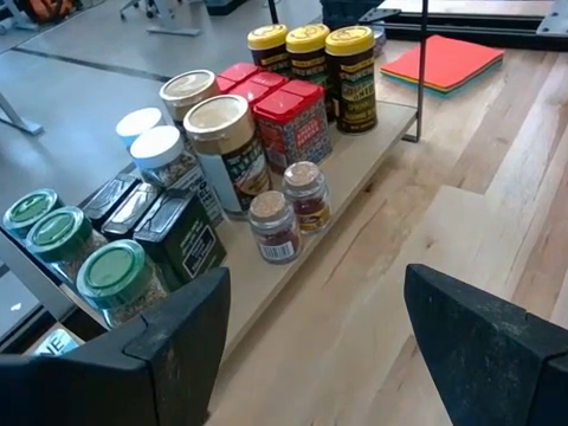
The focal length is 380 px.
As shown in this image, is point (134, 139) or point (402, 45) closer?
point (134, 139)

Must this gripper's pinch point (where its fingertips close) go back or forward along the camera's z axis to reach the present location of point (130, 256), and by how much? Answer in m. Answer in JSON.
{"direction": "forward", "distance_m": 0.125}

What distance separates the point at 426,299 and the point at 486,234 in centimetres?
32.4

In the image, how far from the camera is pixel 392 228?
401 millimetres

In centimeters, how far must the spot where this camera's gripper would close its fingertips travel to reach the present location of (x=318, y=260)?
28.6

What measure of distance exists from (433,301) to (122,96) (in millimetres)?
3161

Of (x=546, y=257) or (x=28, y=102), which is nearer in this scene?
(x=546, y=257)

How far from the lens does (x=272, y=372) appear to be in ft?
1.06

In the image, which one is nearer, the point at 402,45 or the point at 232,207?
the point at 232,207

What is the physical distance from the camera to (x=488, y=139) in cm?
46.6

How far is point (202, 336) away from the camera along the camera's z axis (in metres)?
0.08

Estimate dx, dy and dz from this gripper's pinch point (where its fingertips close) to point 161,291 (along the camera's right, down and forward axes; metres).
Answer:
(-0.090, 0.033, 0.145)

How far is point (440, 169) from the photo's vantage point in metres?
0.45

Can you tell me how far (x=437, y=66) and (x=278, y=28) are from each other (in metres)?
0.27

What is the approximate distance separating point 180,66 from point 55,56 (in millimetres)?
1821

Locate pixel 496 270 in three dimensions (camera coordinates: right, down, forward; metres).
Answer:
(0.191, 0.052, 0.345)

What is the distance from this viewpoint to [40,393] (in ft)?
0.12

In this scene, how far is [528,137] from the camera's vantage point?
0.45 meters

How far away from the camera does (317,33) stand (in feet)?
1.35

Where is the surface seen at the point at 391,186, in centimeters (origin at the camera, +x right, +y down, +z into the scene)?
(12.3, -3.1, 44.4)

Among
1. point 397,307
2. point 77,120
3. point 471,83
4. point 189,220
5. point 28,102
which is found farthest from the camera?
point 28,102

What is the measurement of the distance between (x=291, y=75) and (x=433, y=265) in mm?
265

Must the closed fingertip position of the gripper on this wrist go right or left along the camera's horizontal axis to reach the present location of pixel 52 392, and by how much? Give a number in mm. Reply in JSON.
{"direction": "left", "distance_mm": 31}

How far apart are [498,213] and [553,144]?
13.0cm

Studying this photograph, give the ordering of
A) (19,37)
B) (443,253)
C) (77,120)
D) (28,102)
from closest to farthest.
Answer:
(443,253) < (77,120) < (28,102) < (19,37)

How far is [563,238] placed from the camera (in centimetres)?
35.2

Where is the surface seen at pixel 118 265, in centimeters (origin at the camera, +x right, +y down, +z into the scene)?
(-10.1, 3.2, 23.3)
